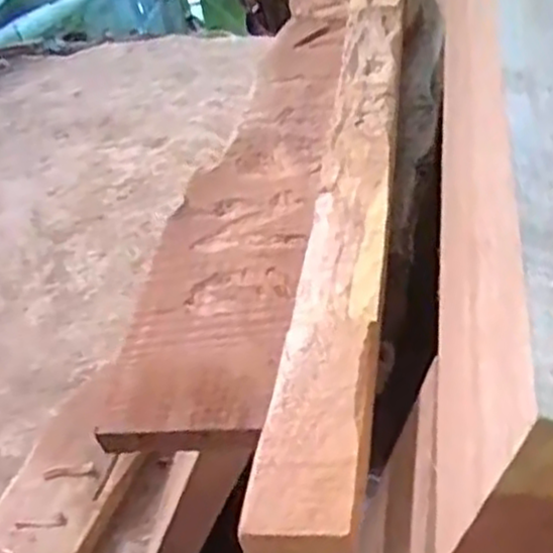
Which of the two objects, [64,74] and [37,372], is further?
[64,74]

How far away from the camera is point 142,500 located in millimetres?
1117

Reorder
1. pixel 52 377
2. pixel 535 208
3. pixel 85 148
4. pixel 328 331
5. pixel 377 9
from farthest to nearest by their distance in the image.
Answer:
pixel 85 148
pixel 52 377
pixel 377 9
pixel 328 331
pixel 535 208

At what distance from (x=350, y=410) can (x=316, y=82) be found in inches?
11.63

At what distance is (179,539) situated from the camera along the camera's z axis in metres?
0.696

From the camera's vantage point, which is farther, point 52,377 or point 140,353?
point 52,377

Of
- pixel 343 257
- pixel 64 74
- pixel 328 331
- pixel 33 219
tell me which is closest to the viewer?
pixel 328 331

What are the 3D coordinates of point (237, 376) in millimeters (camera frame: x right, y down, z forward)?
(-18, 47, 360)

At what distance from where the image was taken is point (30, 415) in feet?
4.096

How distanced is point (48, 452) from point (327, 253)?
89.6 centimetres

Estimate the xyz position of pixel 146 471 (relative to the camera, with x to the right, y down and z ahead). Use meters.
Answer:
(-0.188, 0.284, 1.127)

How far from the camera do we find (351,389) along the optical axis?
12.22 inches

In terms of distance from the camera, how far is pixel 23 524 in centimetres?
108.4

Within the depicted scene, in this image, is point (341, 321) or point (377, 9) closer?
point (341, 321)

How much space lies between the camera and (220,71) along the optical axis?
213.8 centimetres

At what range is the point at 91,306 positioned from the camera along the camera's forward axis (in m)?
1.441

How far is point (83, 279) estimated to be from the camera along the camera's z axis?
1516mm

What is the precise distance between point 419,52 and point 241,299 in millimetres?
283

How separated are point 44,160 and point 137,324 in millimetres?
1699

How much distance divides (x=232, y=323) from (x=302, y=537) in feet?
0.451

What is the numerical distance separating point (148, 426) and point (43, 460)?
2.847ft

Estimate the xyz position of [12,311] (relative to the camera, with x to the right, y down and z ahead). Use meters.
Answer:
(-0.491, 0.065, 1.461)

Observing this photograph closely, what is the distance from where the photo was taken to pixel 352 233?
0.394 m
